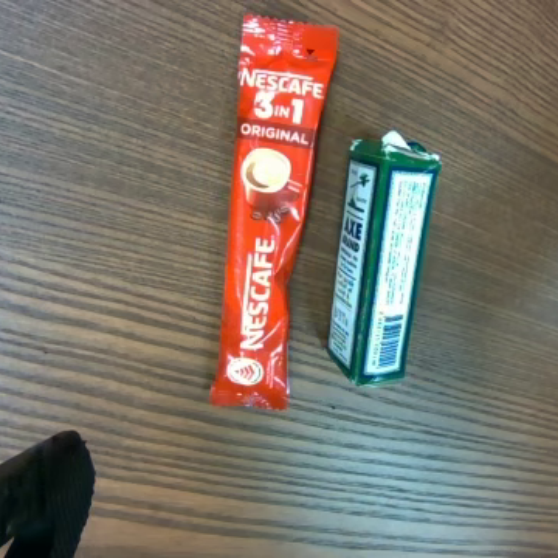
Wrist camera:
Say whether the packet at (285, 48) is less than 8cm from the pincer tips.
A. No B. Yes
A. No

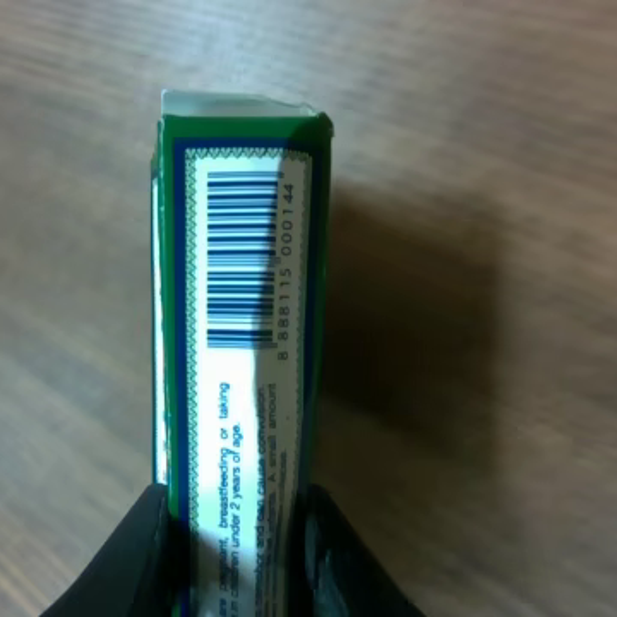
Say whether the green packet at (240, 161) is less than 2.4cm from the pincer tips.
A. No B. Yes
A. No

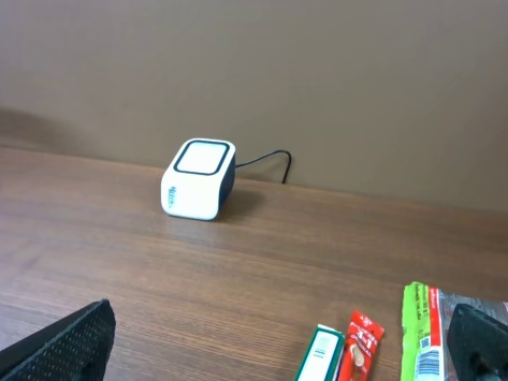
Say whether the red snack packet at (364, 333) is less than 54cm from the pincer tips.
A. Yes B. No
A. Yes

